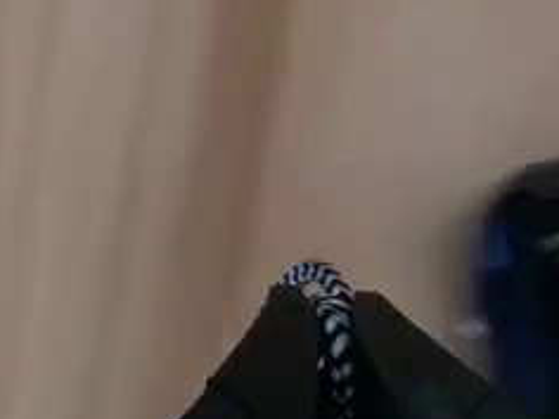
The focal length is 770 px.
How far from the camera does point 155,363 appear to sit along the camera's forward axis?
0.29m

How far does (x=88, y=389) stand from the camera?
29.2cm

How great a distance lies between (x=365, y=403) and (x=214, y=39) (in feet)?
0.73

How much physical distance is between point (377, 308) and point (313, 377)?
0.076ft

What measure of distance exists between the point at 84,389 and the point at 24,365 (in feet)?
0.08

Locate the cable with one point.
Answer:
[325,365]

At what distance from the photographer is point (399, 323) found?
0.10 m

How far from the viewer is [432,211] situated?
0.940 feet

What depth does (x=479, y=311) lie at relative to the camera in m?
0.28

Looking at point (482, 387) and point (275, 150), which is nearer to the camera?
point (482, 387)

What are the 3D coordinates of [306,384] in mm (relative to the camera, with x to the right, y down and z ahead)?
(3, 18, 77)

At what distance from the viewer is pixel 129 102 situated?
0.29 metres

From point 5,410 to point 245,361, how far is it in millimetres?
243

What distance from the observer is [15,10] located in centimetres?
29.1

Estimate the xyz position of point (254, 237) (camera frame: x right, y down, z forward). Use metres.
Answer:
(-0.010, 0.011, 0.289)

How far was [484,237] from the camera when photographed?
10.51 inches

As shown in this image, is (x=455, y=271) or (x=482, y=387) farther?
(x=455, y=271)
